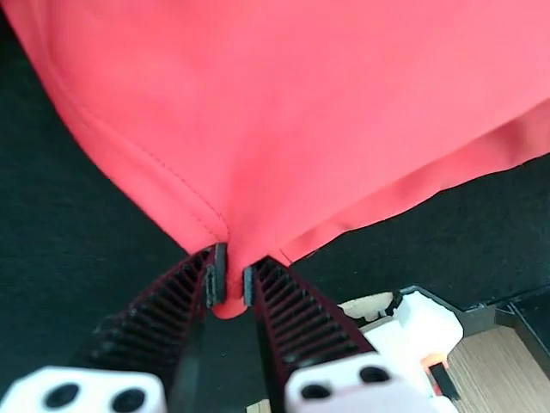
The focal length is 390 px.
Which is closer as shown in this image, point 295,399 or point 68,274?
point 295,399

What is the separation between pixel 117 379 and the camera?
0.238 feet

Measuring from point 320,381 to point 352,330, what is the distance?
1.8cm

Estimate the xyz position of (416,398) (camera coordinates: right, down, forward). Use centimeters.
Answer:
(2.6, 3.6, 7.3)

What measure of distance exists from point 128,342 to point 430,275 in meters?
0.221

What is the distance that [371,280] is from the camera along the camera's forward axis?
25.3cm

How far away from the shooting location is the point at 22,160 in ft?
0.565

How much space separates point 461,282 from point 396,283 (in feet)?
0.154

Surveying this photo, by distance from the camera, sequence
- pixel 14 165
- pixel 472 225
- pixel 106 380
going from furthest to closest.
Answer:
pixel 472 225
pixel 14 165
pixel 106 380

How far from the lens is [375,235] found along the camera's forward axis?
0.763 ft

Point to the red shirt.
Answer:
[284, 111]

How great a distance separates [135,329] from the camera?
8.8cm

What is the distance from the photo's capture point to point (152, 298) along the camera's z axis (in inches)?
3.87

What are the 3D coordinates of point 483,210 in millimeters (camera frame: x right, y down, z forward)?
(124, 4, 233)

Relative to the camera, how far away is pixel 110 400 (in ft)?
0.225

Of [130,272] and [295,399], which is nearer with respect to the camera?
[295,399]

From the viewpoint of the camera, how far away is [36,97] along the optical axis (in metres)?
0.159
